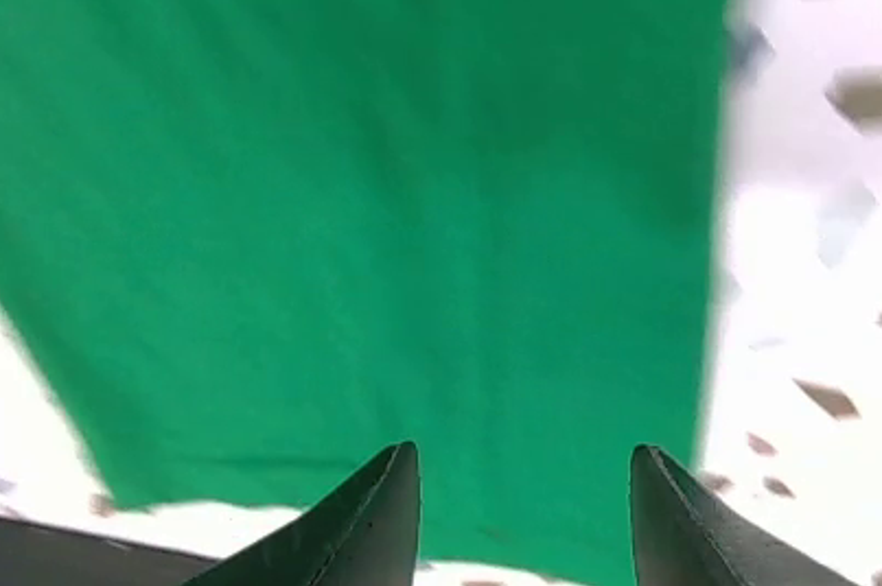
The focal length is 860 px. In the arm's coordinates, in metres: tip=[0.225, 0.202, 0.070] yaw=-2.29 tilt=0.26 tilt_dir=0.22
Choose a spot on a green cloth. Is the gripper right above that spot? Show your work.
Green cloth: pixel (309, 127)
Spot straight below the gripper: (583, 257)
Offset right in the image ~ -0.061 m
Offset up in the image ~ 0.027 m
Image right, in the arm's axes = (cos(yaw), sin(yaw)) = (cos(-2.29), sin(-2.29)) = (-0.659, -0.752)
Image up, in the arm's axes = (-sin(yaw), cos(yaw)) = (0.752, -0.659)
Move = offset right * image right + offset up * image up = -0.061 * (-0.659, -0.752) + 0.027 * (0.752, -0.659) = (0.061, 0.028) m
Target = tip + move = (0.225, 0.202) + (0.061, 0.028) = (0.286, 0.230) m
Distance to move = sqrt(0.061**2 + 0.028**2) = 0.067 m
Lined up (within 0.02 m)? 0.067 >= 0.02, so no
